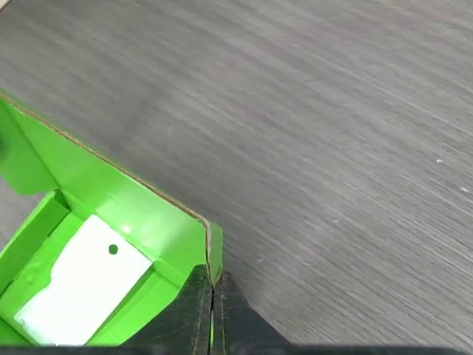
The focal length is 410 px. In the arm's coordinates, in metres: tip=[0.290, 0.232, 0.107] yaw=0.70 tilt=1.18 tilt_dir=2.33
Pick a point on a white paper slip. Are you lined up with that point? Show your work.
White paper slip: pixel (97, 268)
Where the gripper would land if lowered straight down: (212, 278)
Offset right in the image ≈ -0.078 m
Offset up in the image ≈ 0.020 m
Image right, in the arm's axes = (cos(yaw), sin(yaw)) = (cos(0.70), sin(0.70)) = (0.765, 0.644)
Image up, in the arm's axes = (-sin(yaw), cos(yaw)) = (-0.644, 0.765)
Move = offset right × image right + offset up × image up = -0.078 × (0.765, 0.644) + 0.020 × (-0.644, 0.765) = (-0.073, -0.035) m
New position = tip + move = (0.290, 0.232) + (-0.073, -0.035) = (0.217, 0.197) m
Distance to move = √((-0.073)² + (-0.035)²) = 0.081 m
Lined up (within 0.02 m)? 0.081 ≥ 0.02, so no
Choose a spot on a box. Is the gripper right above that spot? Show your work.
Box: pixel (39, 157)
Where the gripper would land if lowered straight down: (212, 278)
Offset right in the image ≈ -0.094 m
Offset up in the image ≈ 0.067 m
Image right, in the arm's axes = (cos(yaw), sin(yaw)) = (cos(0.70), sin(0.70)) = (0.765, 0.644)
Image up, in the arm's axes = (-sin(yaw), cos(yaw)) = (-0.644, 0.765)
Move = offset right × image right + offset up × image up = -0.094 × (0.765, 0.644) + 0.067 × (-0.644, 0.765) = (-0.115, -0.009) m
New position = tip + move = (0.290, 0.232) + (-0.115, -0.009) = (0.175, 0.223) m
Distance to move = √((-0.115)² + (-0.009)²) = 0.115 m
Lined up (within 0.02 m)? 0.115 ≥ 0.02, so no
